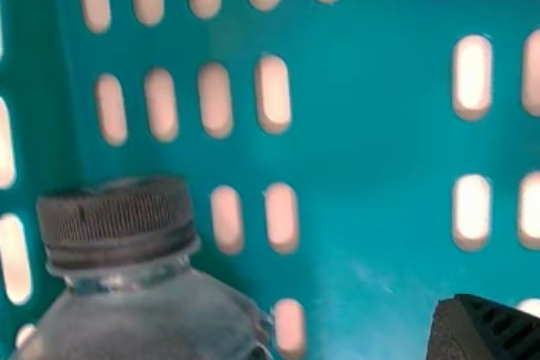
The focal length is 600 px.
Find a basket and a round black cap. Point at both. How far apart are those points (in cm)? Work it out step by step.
Basket: pixel (394, 142), depth ≈ 17.3 cm
Round black cap: pixel (123, 222), depth ≈ 14.5 cm
Difference across the image ≈ 7.6 cm
Depth difference = 17.3 - 14.5 = 2.8 cm
Total distance = sqrt(difference across the image^2 + depth difference^2) = sqrt(7.6^2 + 2.8^2) = 8.1 cm
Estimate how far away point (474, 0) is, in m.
0.16
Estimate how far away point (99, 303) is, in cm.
15.2
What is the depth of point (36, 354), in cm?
15.3
